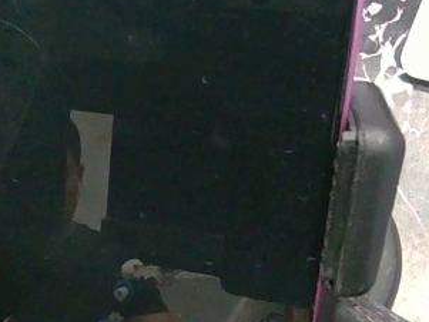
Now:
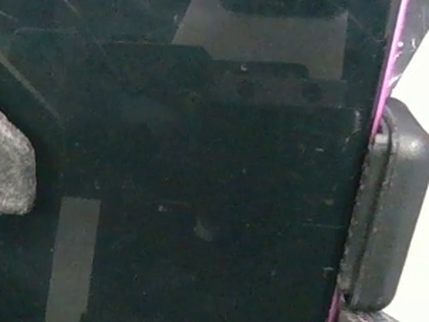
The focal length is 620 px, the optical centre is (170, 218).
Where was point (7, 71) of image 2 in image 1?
moved
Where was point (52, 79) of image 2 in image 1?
moved
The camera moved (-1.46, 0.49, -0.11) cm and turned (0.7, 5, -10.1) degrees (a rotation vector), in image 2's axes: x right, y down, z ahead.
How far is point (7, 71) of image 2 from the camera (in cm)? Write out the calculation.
Match in image 1: it moved, so can't triangulate
Estimated depth ≈ 10.5 cm
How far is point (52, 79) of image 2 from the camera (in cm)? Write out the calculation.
Match in image 1: it moved, so can't triangulate
Estimated depth ≈ 10.4 cm
